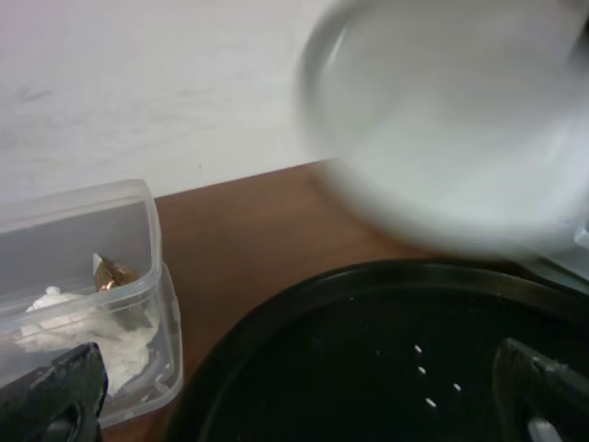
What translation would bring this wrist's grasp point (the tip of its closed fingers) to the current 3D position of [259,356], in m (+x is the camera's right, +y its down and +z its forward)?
(-0.029, 0.074, 0.222)

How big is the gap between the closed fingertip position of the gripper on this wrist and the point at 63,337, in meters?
0.202

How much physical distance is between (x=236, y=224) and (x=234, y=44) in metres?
0.258

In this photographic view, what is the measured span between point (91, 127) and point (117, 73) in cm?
8.0

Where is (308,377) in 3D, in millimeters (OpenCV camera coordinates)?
(10, 117, 297)

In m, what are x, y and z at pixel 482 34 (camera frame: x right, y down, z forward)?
(0.114, -0.113, 0.238)

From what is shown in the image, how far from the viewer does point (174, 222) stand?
1.759 ft

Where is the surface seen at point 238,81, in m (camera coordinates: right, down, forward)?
(-0.082, -0.205, 0.588)

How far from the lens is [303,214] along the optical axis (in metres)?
0.532

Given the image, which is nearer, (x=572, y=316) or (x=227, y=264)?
(x=572, y=316)

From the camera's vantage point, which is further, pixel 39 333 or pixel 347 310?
pixel 347 310

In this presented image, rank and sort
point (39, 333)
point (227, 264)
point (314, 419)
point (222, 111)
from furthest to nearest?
point (222, 111)
point (227, 264)
point (314, 419)
point (39, 333)

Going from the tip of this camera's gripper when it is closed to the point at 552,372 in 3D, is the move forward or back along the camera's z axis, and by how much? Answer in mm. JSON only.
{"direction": "back", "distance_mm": 21}

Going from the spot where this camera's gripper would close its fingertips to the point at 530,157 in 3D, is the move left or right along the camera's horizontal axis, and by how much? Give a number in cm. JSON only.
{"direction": "right", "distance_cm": 12.0}

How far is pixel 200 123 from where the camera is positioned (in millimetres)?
592

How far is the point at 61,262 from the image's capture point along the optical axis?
0.401 meters

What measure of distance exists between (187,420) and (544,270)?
0.327 m

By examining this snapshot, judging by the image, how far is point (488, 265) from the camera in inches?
15.50

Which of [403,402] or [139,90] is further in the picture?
[139,90]

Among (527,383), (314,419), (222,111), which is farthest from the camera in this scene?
(222,111)

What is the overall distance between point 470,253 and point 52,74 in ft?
1.774

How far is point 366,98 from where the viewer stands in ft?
0.710

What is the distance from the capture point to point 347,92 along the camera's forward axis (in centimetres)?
21.7

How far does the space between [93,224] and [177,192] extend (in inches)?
9.26

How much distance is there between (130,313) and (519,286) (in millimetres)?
320

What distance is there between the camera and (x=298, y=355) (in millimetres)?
316

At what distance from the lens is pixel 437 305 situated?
353 mm
